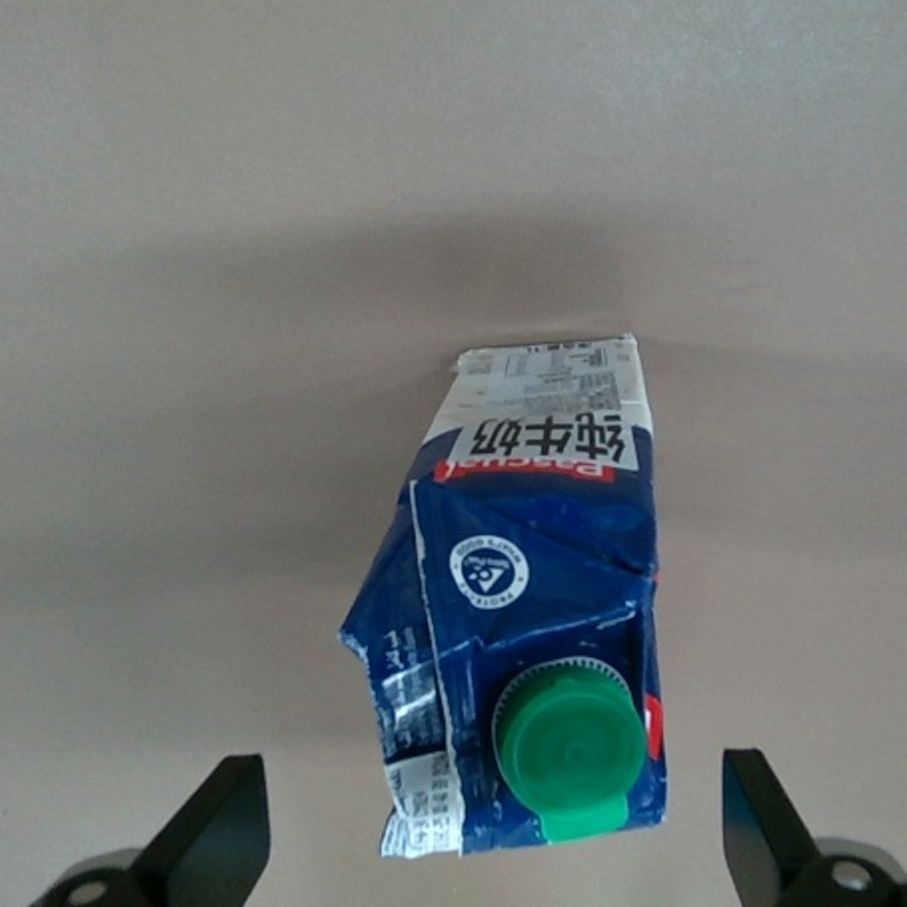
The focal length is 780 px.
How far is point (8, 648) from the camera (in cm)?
40.6
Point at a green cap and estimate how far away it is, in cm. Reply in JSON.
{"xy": [568, 752], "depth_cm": 15.8}
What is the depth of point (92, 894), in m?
0.102
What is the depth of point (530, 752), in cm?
15.7
